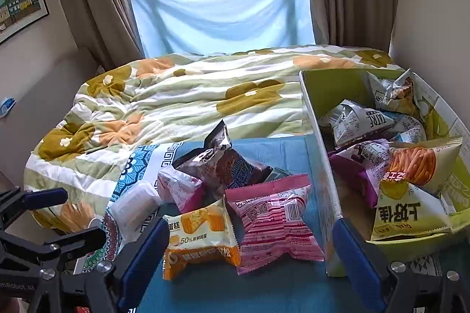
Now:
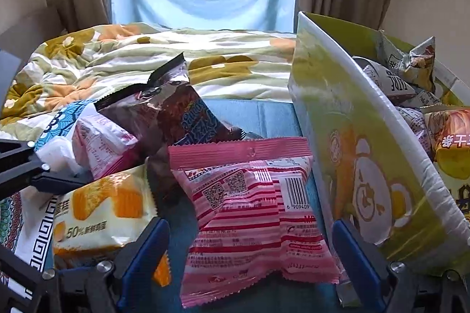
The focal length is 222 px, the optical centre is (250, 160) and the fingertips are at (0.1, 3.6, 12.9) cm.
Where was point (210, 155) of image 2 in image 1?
[249, 193]
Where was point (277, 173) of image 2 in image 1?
[283, 202]
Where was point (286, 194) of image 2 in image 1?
[287, 212]
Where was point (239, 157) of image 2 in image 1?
[265, 192]
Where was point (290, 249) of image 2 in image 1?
[292, 241]
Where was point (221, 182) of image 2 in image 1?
[255, 208]
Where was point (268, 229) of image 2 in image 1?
[278, 231]
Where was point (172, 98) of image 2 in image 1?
[222, 159]
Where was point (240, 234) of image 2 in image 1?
[265, 234]
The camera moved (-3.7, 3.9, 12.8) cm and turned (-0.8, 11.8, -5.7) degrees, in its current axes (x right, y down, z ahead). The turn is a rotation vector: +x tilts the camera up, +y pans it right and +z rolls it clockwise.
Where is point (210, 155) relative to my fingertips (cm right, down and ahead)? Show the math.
Match in image 1: (249, 193)
Lens distortion: small
With the camera's turn undone = (249, 193) rotated by (0.8, -11.8, 5.7) degrees = (199, 188)
Disparity in y = 188 − 155 = 33 px
Pixels from centre = 188 − 160 = 28 px
Depth = (focal length × move down − pixels from centre × move ahead) ÷ disparity = (222 × 3.9 − 28 × 12.8) ÷ 33 = (865.8 − 358.4) ÷ 33 = 507.4 ÷ 33 = 15.4 cm
Right of the camera = (x − centre x) × depth ÷ focal length = (210 − 250) × 15.4 ÷ 222 = -2.8 cm
Down from the camera = (y − centre y) × depth ÷ focal length = (155 − 160) × 15.4 ÷ 222 = -0.3 cm
Offset = (right, down, depth) − fingertips = (-2.8, -0.3, 15.4) − (0.1, 3.6, 12.9) = (-2.9, -3.9, 2.5) cm
Would closing now pinch that exact spot? no
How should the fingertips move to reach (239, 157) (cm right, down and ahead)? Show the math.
Match in image 1: (265, 192)
Lens distortion: small
With the camera's turn undone = (265, 192) rotated by (0.8, -11.8, 5.7) degrees = (216, 188)
Disparity in y = 188 − 157 = 31 px
Pixels from centre = 188 − 160 = 28 px
Depth = (focal length × move down − pixels from centre × move ahead) ÷ disparity = (222 × 3.9 − 28 × 12.8) ÷ 31 = (865.8 − 358.4) ÷ 31 = 507.4 ÷ 31 = 16.4 cm
Right of the camera = (x − centre x) × depth ÷ focal length = (239 − 250) × 16.4 ÷ 222 = -0.8 cm
Down from the camera = (y − centre y) × depth ÷ focal length = (157 − 160) × 16.4 ÷ 222 = -0.2 cm
Offset = (right, down, depth) − fingertips = (-0.8, -0.2, 16.4) − (0.1, 3.6, 12.9) = (-0.9, -3.8, 3.5) cm
Would closing now pinch that exact spot? no
